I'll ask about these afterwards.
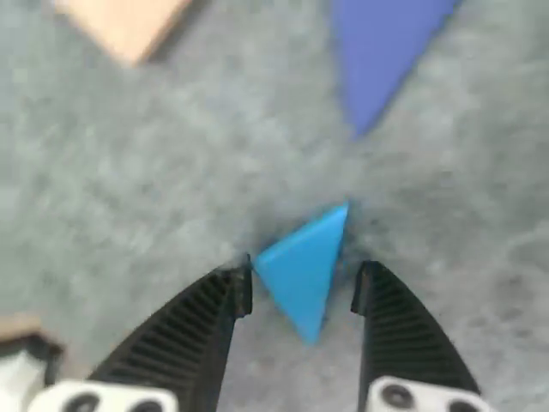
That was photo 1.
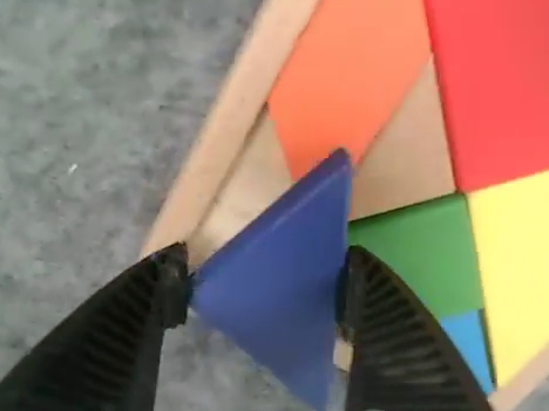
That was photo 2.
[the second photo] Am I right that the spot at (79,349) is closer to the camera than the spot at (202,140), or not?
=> yep
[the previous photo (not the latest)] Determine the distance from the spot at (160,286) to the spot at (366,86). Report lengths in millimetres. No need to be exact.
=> ~87 millimeters
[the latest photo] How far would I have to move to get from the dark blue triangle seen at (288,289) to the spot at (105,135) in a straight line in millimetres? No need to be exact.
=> I'd say 56 millimeters.
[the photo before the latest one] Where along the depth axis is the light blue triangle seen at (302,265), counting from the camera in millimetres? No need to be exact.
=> It's roughly 117 millimeters from the lens.
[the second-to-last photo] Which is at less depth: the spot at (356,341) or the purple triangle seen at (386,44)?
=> The purple triangle seen at (386,44) is the nearer one.
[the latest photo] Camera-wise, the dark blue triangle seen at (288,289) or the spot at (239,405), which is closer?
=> That's the dark blue triangle seen at (288,289).
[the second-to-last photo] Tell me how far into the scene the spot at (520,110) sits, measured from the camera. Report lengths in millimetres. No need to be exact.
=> Looks like 107 millimeters.
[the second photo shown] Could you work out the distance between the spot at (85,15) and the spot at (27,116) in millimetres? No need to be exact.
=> Best guess: 28 millimeters.
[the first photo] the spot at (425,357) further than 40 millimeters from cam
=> yep
